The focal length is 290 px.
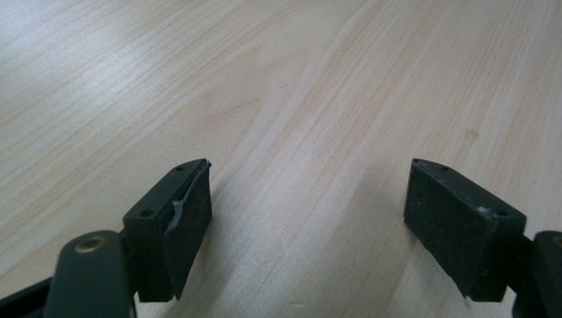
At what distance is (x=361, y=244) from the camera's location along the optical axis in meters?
0.104

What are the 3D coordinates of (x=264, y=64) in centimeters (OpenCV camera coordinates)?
(-0.9, -4.8, 14.6)

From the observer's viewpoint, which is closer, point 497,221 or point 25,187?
point 497,221

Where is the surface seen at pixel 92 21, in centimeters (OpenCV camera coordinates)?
(-10.7, -7.8, 16.2)

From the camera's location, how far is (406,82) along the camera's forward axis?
5.55 inches

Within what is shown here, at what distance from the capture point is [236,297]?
0.313 feet

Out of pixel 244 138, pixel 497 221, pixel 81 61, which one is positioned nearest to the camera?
pixel 497 221

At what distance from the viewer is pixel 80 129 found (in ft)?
0.415

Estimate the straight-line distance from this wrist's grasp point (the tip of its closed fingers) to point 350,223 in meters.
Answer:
0.024

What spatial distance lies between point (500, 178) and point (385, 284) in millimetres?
67

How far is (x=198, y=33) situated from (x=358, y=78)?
9.0cm

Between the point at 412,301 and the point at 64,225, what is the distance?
127 millimetres

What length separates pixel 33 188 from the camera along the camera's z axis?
0.369 feet

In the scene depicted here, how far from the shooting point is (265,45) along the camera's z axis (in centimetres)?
15.3

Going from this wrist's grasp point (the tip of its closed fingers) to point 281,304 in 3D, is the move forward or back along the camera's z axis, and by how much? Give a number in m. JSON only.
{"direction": "back", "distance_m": 0.019}

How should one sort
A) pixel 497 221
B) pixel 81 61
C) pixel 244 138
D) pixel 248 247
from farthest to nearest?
pixel 81 61 > pixel 244 138 > pixel 248 247 > pixel 497 221

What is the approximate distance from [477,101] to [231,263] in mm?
132

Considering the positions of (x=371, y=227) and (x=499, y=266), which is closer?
(x=499, y=266)

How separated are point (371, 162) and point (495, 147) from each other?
2.16 inches

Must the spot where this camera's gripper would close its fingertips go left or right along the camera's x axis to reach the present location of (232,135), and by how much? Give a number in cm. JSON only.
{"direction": "left", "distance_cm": 3.1}

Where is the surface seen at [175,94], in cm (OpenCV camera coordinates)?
(-5.0, -3.1, 13.6)

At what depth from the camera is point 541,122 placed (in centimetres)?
12.9

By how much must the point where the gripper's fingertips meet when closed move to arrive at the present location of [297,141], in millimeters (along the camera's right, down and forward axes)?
(-3, -15, 11)

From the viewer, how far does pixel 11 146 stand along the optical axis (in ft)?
0.399

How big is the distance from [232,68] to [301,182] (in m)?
0.070

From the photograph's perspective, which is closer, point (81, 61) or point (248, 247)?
point (248, 247)

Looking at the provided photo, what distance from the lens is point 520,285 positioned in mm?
66
